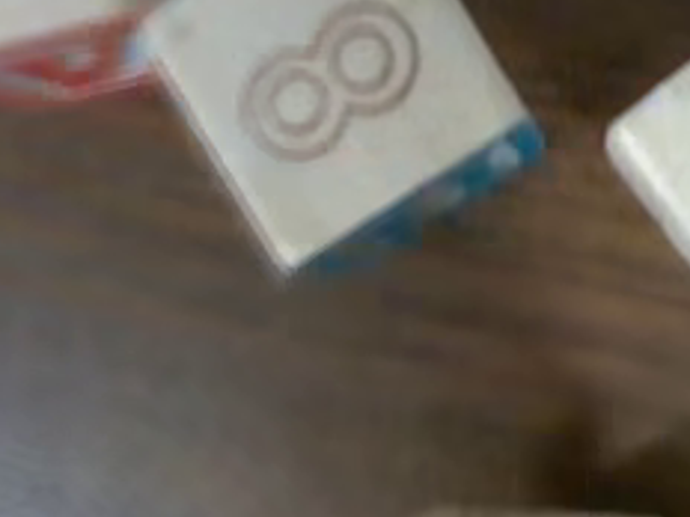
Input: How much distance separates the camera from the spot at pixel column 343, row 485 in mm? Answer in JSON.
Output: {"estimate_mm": 129}
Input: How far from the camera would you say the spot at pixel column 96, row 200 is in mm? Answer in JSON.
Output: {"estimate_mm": 138}
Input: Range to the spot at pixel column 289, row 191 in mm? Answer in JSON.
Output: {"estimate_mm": 99}
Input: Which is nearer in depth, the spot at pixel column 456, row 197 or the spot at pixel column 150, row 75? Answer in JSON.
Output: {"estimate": "spot at pixel column 456, row 197"}
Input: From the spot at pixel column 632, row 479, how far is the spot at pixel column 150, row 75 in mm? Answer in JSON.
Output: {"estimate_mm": 81}
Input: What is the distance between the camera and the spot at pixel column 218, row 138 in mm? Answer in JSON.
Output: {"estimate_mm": 101}
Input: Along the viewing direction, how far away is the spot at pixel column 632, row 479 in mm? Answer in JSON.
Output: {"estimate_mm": 118}
